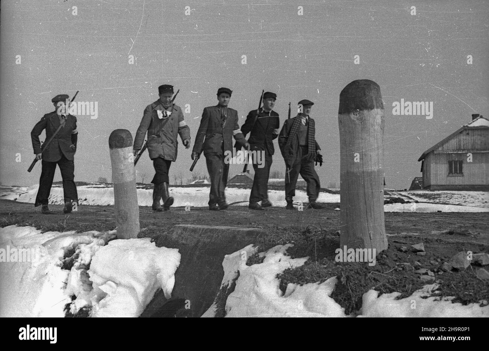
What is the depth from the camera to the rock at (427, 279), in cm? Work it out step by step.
Edges: (418, 277), (434, 280)
Actual size across the view ≈ 18.3 cm
Apparent size = √((434 - 418)² + (280 - 277)²) = 16 px
Focal length ≈ 550 px
Distance from the camera = focal length · actual size / apparent size = 550 · 18.3 / 16 = 629.1 cm
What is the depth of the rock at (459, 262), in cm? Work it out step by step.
Edges: (449, 261), (471, 261)
Actual size across the view ≈ 26.1 cm
Apparent size = 471 - 449 = 22 px
Distance from the camera = focal length · actual size / apparent size = 550 · 26.1 / 22 = 652.5 cm
